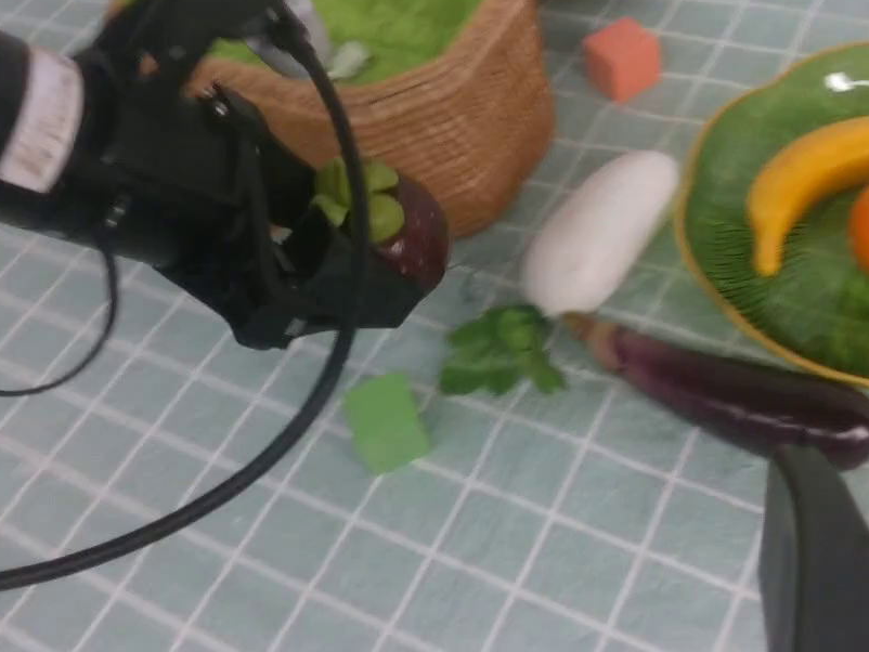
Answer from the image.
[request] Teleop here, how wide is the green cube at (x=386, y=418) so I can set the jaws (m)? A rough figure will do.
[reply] Approx. 0.04 m
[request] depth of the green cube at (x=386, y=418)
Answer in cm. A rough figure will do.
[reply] Approx. 51 cm
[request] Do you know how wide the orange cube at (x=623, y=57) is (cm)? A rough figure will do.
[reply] Approx. 5 cm
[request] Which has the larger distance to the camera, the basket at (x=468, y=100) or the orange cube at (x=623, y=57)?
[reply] The orange cube
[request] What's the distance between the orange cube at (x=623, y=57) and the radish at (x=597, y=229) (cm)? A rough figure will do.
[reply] Approx. 16 cm
